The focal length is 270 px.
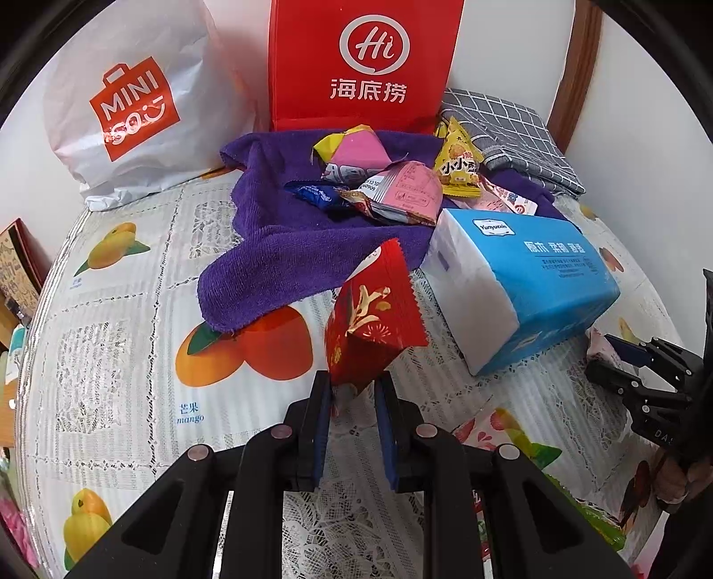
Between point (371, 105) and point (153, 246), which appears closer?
point (153, 246)

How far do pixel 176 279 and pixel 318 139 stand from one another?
22.4cm

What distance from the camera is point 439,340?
164 mm

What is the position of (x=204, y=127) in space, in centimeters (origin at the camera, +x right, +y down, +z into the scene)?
(-15.3, -19.0, 20.7)

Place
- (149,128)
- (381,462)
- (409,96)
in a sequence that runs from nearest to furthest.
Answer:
(381,462)
(149,128)
(409,96)

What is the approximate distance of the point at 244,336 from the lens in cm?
14.9

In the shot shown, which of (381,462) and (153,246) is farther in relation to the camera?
(153,246)

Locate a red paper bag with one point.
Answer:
(361, 63)

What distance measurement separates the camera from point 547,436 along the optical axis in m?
0.128

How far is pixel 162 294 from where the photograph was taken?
159 millimetres

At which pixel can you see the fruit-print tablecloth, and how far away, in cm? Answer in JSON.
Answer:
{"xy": [134, 339], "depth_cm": 13.6}

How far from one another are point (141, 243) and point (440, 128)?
414 millimetres

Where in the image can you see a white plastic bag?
(129,103)

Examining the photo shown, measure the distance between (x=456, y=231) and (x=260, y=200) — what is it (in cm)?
13.4

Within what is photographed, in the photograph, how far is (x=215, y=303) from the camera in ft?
0.460

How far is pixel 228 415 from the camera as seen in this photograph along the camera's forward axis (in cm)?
12.2

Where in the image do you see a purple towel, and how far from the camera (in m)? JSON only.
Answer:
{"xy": [276, 254], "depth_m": 0.145}

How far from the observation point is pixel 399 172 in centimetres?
18.3

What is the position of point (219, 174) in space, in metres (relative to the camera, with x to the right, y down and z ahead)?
(-0.150, -0.154, 0.259)

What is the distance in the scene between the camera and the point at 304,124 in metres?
0.271

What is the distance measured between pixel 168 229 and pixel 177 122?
0.115 m
